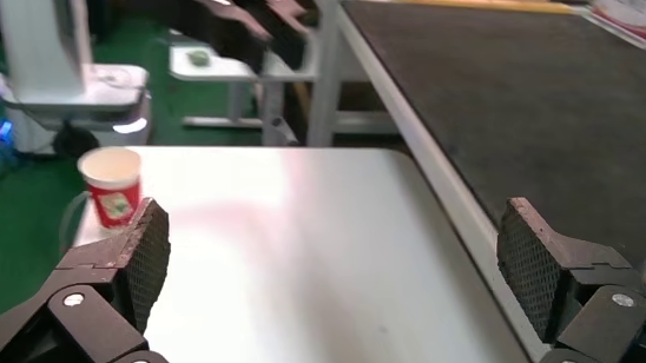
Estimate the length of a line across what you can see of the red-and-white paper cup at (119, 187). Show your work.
Physical span ≈ 7.2 cm
Opposite edges: (87, 187), (139, 187)
Apparent span = 139 - 87 = 52 px
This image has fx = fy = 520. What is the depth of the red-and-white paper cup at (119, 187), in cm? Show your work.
Depth = focal length * physical span / apparent span = 520 * 7.2 / 52 = 72.0 cm
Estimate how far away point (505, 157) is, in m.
0.591
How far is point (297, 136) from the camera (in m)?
1.689
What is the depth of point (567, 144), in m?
0.626
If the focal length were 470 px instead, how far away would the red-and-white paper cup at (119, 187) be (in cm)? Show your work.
Depth = focal length * physical span / apparent span = 470 * 7.2 / 52 = 65.1 cm
